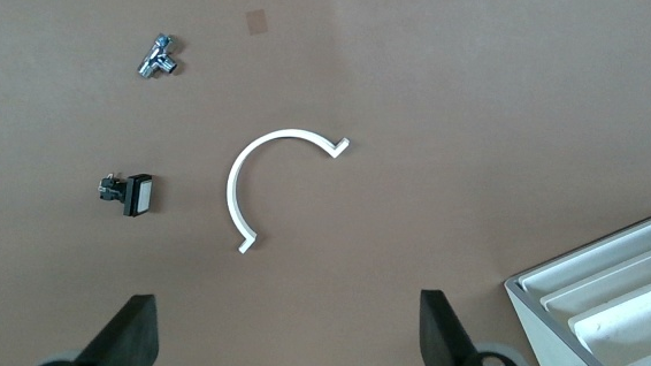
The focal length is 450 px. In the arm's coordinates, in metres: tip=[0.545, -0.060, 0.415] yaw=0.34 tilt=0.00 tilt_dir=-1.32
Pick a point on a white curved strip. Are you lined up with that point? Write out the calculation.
White curved strip: at (300, 134)
Spot straight below the gripper: (311, 151)
Offset right in the picture ≈ -0.013 m
Offset up in the picture ≈ 0.023 m
Picture right, in the arm's axes = (cos(yaw), sin(yaw)) = (cos(0.34), sin(0.34)) = (0.943, 0.333)
Picture up, in the arm's axes = (-sin(yaw), cos(yaw)) = (-0.333, 0.943)
Move = offset right × picture right + offset up × picture up = -0.013 × (0.943, 0.333) + 0.023 × (-0.333, 0.943) = (-0.020, 0.017) m
New position = tip + move = (0.545, -0.060) + (-0.020, 0.017) = (0.525, -0.043) m
Length of the move = √((-0.020)² + 0.017²) = 0.026 m
Lined up (within 0.02 m)? 0.026 ≥ 0.02, so no
